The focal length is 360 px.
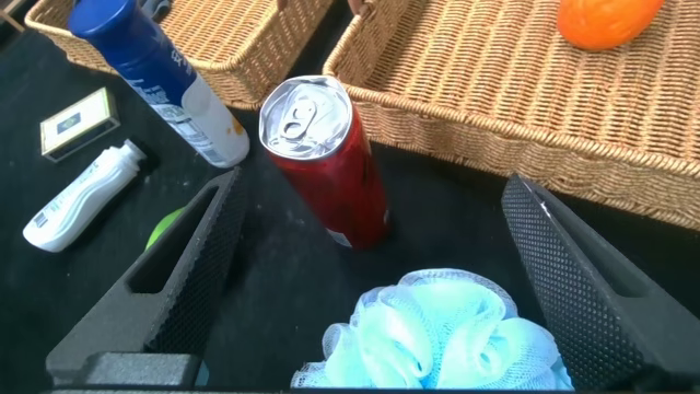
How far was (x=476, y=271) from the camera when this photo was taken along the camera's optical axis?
0.263 m

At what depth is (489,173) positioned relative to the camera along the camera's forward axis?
296mm

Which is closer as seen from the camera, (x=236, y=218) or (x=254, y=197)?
(x=236, y=218)

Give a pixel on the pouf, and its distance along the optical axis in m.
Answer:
[439, 339], 0.168 m

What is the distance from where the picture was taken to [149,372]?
65 millimetres

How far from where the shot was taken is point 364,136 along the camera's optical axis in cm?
20.1

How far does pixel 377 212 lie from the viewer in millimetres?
256

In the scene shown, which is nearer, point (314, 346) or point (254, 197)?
point (314, 346)

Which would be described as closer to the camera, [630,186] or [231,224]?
[231,224]

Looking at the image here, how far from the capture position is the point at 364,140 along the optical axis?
0.201 meters

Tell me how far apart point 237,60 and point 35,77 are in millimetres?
439

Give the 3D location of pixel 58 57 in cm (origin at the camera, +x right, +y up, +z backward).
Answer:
(-46.1, 22.8, -56.0)

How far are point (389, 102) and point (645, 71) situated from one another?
0.226 meters

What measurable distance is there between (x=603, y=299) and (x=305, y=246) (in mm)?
249

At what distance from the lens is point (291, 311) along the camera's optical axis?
287mm

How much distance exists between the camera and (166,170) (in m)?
0.392

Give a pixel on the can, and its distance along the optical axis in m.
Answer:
(323, 153), 0.178 m

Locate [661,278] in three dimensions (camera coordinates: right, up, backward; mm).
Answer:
(207, -51, -232)

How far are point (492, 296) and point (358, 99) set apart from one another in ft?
0.601
